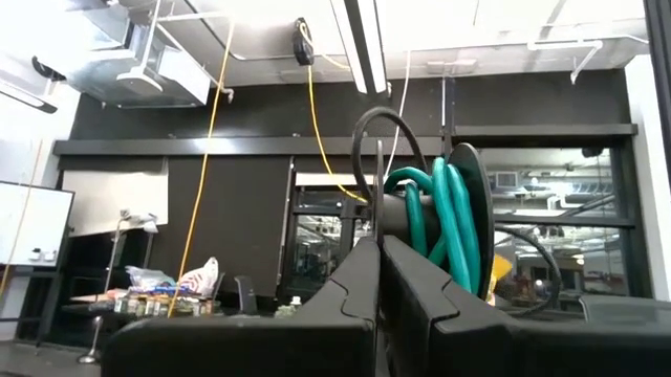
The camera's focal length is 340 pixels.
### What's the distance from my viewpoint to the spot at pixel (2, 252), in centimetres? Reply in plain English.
From where the picture was taken, the spot at pixel (2, 252) is about 340.3 cm away.

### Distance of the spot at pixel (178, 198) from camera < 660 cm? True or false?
true

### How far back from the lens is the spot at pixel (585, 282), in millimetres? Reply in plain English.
The spot at pixel (585, 282) sits 3266 mm from the camera.

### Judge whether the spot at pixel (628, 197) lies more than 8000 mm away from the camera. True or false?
false

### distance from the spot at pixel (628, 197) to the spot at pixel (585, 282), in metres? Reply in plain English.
The distance of the spot at pixel (628, 197) from the spot at pixel (585, 282) is about 0.905 m.

